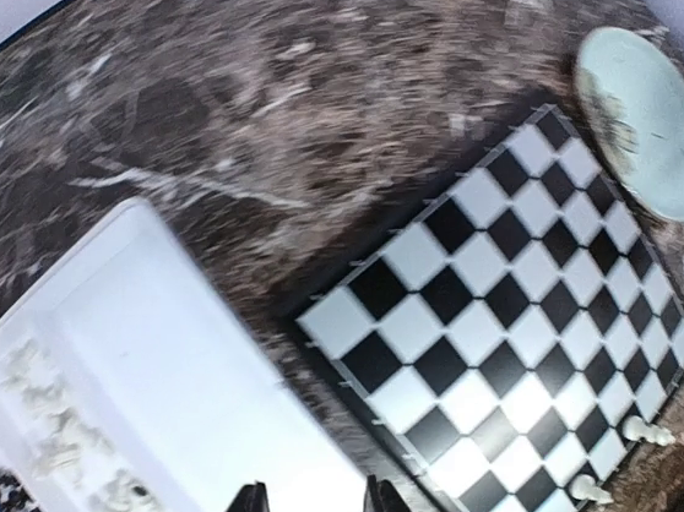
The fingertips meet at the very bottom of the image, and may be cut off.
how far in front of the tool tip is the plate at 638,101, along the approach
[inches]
Roughly 10.8 in.

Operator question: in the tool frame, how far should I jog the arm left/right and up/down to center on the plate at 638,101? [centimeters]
Right: 31.3 cm; up: 12.3 cm.

